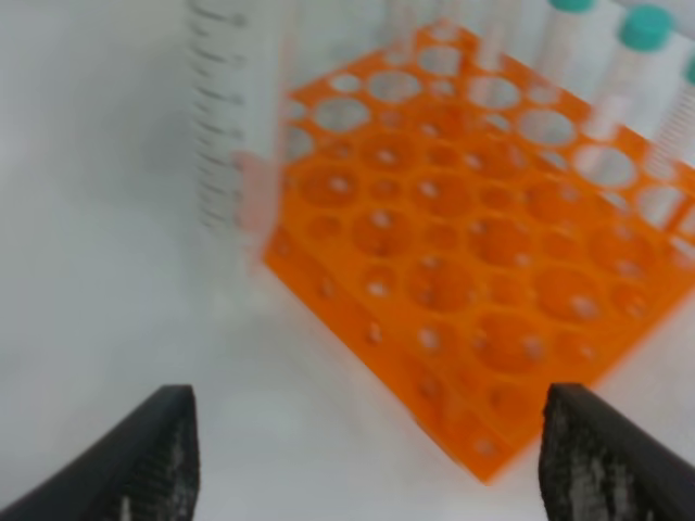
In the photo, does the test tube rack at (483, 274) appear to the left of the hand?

No.

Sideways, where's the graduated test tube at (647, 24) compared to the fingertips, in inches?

Right by 4.9 in.

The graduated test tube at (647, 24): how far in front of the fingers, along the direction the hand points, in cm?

20.1 cm.

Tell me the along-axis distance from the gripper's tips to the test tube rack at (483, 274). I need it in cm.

16.4 cm.

